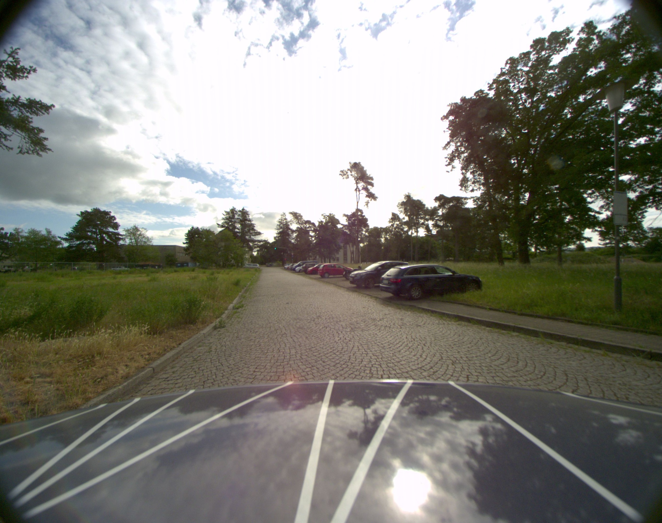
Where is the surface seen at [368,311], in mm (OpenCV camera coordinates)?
(1215, 1601, 7808)

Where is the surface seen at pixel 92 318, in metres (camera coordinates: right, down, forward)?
(-5.88, 1.33, 5.70)

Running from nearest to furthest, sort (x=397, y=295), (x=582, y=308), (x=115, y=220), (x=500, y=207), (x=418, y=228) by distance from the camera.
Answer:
(x=582, y=308), (x=397, y=295), (x=500, y=207), (x=418, y=228), (x=115, y=220)

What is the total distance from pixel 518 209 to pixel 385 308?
92.9 ft

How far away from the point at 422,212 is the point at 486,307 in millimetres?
65072

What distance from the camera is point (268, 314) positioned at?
7.85 meters

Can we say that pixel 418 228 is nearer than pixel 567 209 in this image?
No

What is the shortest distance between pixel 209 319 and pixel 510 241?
1414 inches

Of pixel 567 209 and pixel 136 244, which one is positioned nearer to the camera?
pixel 567 209

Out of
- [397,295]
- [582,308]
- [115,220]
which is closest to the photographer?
[582,308]

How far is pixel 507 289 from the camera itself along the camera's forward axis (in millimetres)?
8552

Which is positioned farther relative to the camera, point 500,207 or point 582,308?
point 500,207

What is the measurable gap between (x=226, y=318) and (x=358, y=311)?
14.0 feet

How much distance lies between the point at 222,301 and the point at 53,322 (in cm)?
453

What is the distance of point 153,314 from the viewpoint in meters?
5.63

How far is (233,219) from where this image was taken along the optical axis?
3127 inches

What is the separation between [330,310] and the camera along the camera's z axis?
7.95 meters

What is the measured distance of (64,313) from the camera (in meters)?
5.47

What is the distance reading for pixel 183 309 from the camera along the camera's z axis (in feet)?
18.5

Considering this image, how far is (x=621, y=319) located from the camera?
506cm

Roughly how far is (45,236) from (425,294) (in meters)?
105

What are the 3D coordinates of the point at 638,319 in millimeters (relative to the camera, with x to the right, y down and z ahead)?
(6547, 1180, 4966)

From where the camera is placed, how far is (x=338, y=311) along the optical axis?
785 cm
